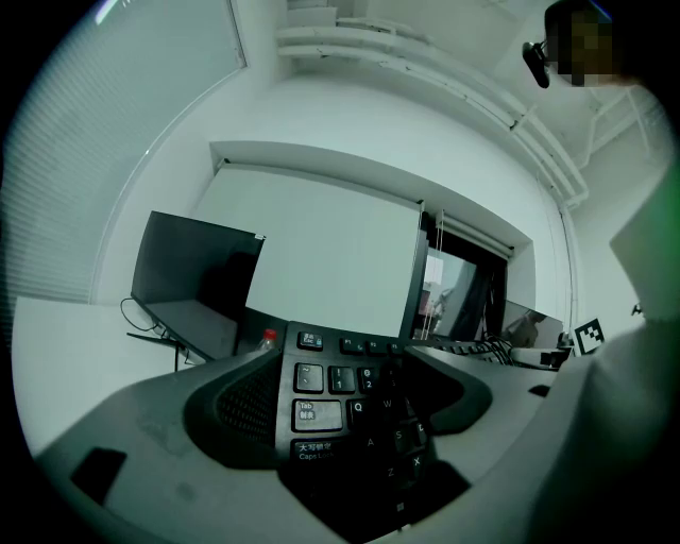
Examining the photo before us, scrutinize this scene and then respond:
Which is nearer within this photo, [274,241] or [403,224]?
[274,241]

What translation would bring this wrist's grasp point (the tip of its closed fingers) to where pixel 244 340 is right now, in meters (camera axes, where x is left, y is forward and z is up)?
(0.309, 0.315, -0.160)

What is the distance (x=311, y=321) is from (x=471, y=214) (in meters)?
1.028

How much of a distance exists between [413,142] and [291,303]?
1.059m

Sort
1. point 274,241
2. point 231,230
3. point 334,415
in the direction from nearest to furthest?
point 334,415 < point 231,230 < point 274,241

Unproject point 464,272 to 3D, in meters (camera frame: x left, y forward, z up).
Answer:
(-0.959, 1.088, -0.011)

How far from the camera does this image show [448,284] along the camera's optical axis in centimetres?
106.2

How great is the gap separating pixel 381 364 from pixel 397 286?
644mm

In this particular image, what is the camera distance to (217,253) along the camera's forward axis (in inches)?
13.51

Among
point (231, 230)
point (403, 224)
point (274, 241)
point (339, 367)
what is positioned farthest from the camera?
point (403, 224)

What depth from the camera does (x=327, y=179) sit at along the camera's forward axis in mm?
787

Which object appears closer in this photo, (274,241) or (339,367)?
(339,367)

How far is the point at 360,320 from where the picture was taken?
0.662m

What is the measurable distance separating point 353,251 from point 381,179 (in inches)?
16.10

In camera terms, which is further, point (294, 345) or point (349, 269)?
point (349, 269)

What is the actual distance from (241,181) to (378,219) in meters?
0.790

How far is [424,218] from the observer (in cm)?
87.8

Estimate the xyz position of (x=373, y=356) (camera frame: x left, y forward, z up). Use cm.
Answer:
(-2.1, 10.4, -6.0)

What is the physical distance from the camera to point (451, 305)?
42.68 inches

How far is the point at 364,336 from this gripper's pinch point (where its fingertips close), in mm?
10

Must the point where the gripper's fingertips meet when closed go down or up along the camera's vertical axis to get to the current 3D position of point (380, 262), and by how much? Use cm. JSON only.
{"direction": "up", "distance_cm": 9.1}

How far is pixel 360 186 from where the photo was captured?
793 mm

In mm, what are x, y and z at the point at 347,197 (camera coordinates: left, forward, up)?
(-25, 773, 377)

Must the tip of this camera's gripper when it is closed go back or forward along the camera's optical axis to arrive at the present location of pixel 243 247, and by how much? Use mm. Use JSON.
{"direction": "forward", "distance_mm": 234}

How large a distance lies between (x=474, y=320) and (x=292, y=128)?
179.1 cm

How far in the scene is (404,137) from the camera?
721 mm

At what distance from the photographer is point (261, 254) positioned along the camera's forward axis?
2.233 ft
